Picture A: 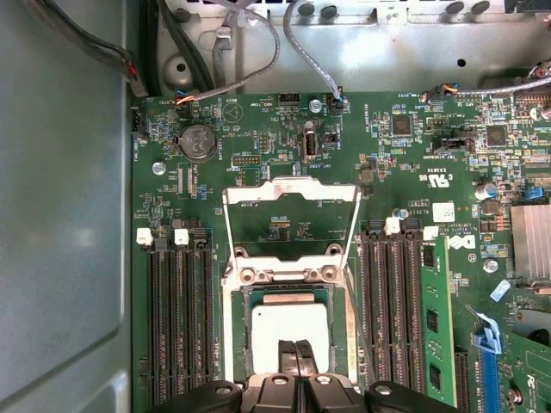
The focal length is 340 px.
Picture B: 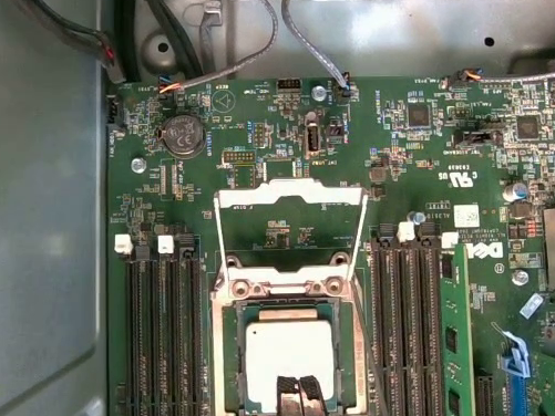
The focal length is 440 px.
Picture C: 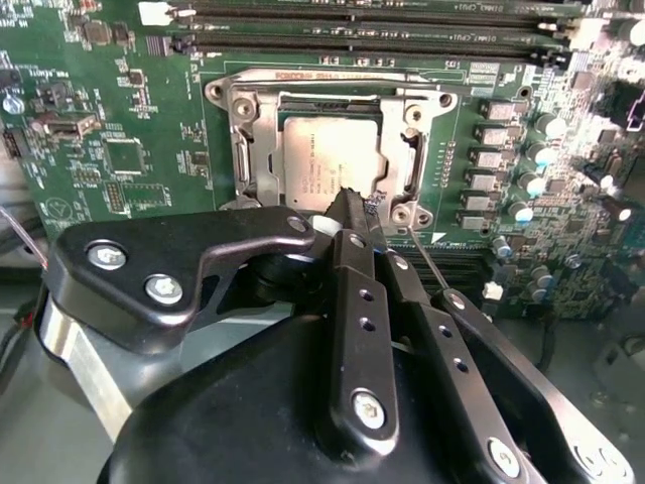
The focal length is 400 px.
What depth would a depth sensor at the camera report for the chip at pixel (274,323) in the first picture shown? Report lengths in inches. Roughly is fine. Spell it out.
seven inches
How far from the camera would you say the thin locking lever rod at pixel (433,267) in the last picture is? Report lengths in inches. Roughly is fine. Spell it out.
eight inches
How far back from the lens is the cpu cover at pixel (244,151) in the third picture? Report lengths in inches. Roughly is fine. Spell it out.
seven inches
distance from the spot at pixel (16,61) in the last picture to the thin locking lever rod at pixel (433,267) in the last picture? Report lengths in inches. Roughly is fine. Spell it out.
eight inches
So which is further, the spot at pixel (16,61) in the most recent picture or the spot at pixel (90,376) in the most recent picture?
the spot at pixel (16,61) in the most recent picture
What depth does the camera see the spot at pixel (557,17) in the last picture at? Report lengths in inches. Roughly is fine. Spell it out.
five inches
